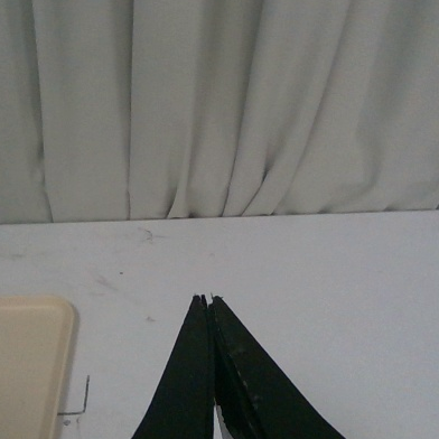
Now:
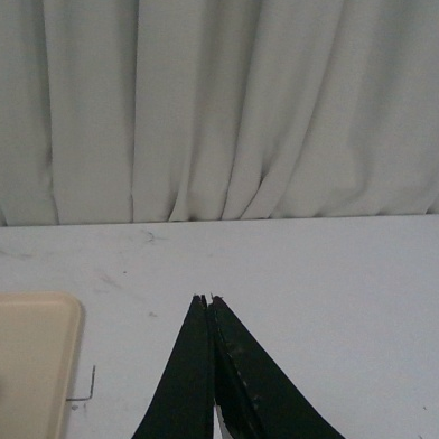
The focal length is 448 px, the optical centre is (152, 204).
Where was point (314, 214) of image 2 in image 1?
[319, 210]
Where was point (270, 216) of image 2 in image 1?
[273, 213]
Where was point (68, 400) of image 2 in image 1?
[60, 414]
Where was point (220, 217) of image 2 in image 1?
[221, 214]
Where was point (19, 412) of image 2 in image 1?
[7, 428]
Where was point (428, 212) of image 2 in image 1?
[438, 207]
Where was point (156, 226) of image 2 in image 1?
[154, 224]
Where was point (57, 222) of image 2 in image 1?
[50, 219]
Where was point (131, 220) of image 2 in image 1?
[128, 217]
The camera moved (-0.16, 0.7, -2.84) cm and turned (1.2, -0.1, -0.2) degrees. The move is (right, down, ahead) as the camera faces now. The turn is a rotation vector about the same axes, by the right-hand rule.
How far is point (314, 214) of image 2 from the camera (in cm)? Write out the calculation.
Same point in image 1: (319, 210)
Lens distortion: small
With the camera's turn undone = (319, 210) rotated by (-1.2, 0.1, 0.2) degrees = (320, 220)
Parallax in x = 320 − 314 = 6 px, too small to triangulate
Estimated depth ≈ 61.9 cm
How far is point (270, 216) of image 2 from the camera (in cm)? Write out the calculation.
Same point in image 1: (273, 213)
Lens distortion: small
With the camera's turn undone = (273, 213) rotated by (-1.2, 0.1, 0.2) degrees = (274, 223)
Parallax in y = 223 − 216 = 7 px, too small to triangulate
Estimated depth ≈ 61.7 cm
